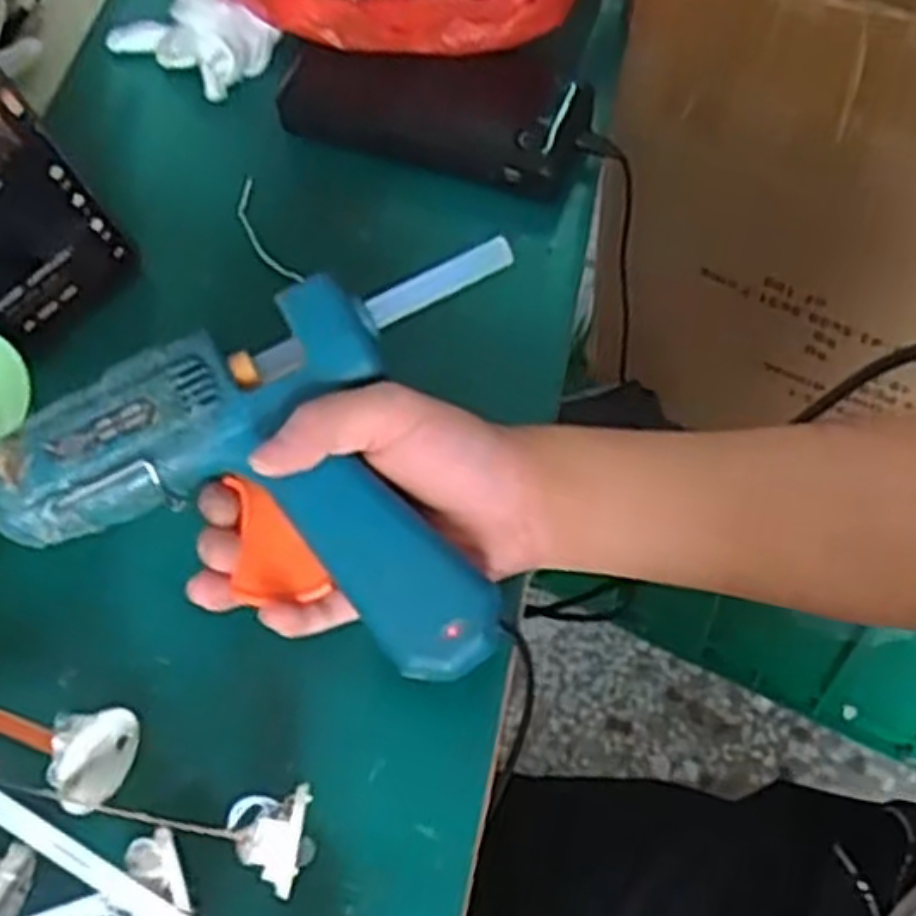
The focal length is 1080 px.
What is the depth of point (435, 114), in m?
0.55
